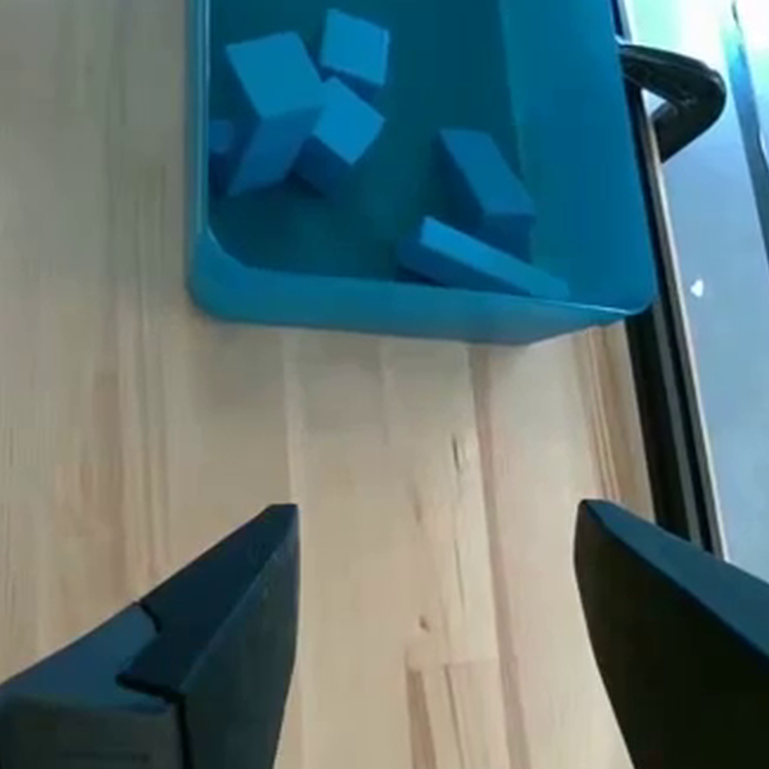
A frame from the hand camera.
Q: Which of the image's two halves, left or right, should you print if you want the part of the blue bin at <505, 43> out of the print?
A: left
Q: If the blue bin at <505, 43> is the target, which direction of camera turn would correct the aim, right or left?
A: right
